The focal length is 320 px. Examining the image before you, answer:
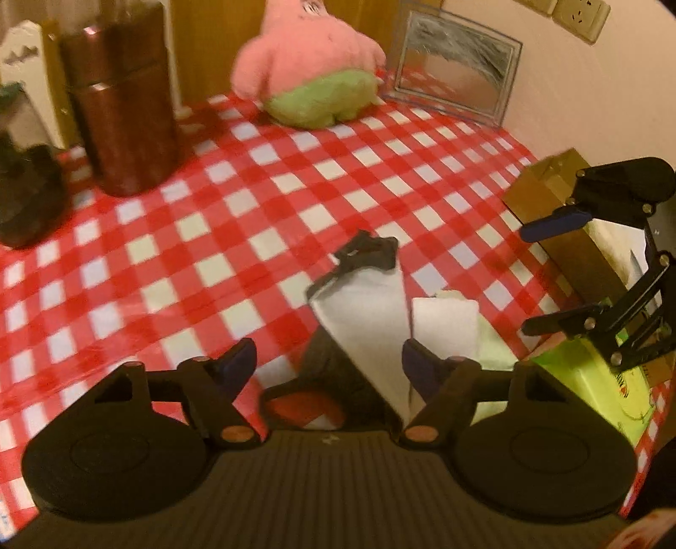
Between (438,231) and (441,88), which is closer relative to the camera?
(438,231)

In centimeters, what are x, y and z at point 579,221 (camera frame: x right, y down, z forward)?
(17.2, -3.1, 16.5)

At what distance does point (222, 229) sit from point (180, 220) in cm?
4.5

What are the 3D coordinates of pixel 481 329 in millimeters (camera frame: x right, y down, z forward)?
(129, 52, 243)

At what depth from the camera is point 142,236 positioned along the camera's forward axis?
0.260 m

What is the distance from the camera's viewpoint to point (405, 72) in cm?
40.1

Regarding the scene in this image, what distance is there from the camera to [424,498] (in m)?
0.041

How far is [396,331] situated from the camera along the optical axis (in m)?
0.222

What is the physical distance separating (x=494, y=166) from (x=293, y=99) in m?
0.294

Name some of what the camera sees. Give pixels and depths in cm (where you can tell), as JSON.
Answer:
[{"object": "brown box", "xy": [545, 190], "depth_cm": 28.9}, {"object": "green packet", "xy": [600, 389]}]

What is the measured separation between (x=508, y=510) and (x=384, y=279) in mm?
216

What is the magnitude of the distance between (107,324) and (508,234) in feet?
1.367

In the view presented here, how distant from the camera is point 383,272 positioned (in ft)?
0.821

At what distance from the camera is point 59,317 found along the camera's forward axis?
20.1cm

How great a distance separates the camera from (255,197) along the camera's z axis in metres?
0.301

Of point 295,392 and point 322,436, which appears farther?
point 295,392

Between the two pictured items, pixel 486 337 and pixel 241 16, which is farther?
pixel 241 16

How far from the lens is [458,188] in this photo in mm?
354
